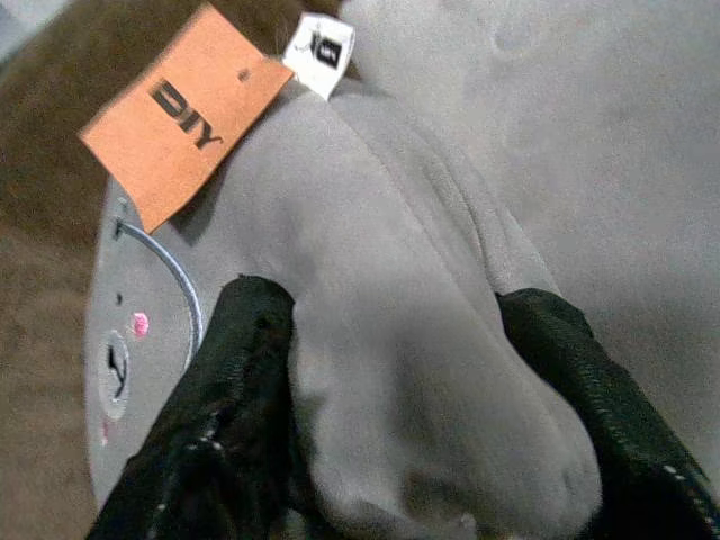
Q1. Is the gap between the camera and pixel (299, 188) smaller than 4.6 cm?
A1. no

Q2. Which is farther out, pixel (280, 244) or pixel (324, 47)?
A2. pixel (324, 47)

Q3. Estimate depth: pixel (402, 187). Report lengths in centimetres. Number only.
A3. 7.8

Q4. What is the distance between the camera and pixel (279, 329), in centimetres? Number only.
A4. 7.8

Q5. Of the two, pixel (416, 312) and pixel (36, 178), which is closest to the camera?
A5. pixel (416, 312)

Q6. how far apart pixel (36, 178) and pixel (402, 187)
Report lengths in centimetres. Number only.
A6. 33.8

